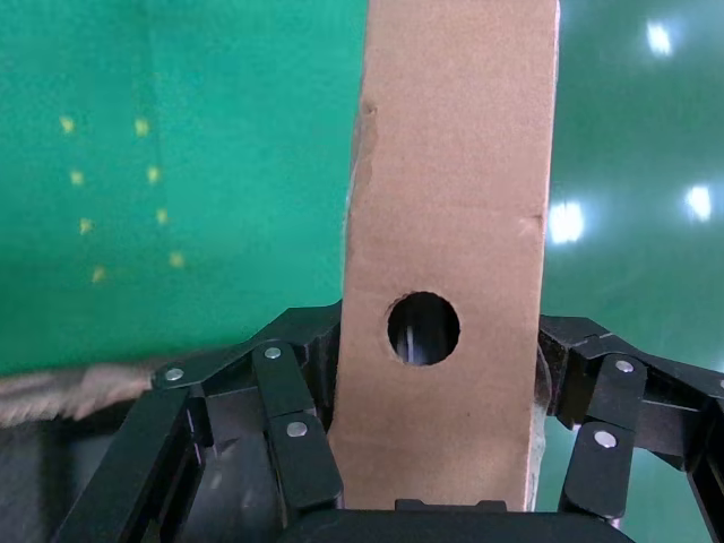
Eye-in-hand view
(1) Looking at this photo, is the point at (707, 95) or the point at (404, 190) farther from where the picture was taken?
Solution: the point at (707, 95)
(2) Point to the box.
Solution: (450, 204)
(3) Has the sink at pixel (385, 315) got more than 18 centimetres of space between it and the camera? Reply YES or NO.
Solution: I can't find the sink in this picture.
